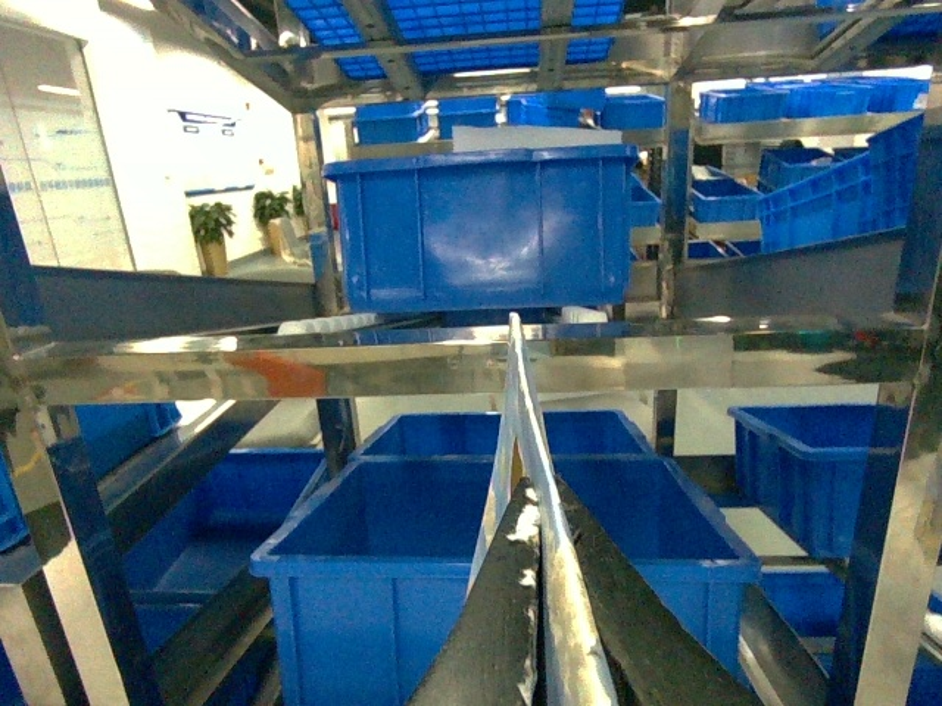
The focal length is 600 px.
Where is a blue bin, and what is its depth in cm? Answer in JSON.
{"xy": [505, 228], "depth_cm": 66.4}
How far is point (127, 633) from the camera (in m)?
0.51
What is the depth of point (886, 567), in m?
0.42
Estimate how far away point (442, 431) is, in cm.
120.4
